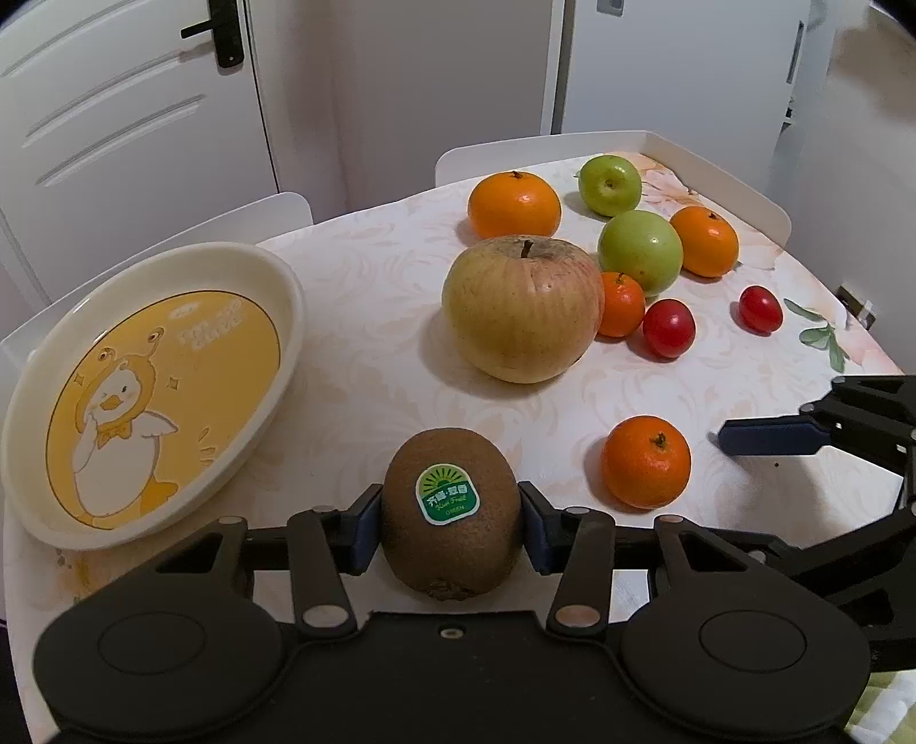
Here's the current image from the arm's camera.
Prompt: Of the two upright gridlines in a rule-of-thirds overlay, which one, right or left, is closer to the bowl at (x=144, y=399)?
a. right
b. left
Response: b

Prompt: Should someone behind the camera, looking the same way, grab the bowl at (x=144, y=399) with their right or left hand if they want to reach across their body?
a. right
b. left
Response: a

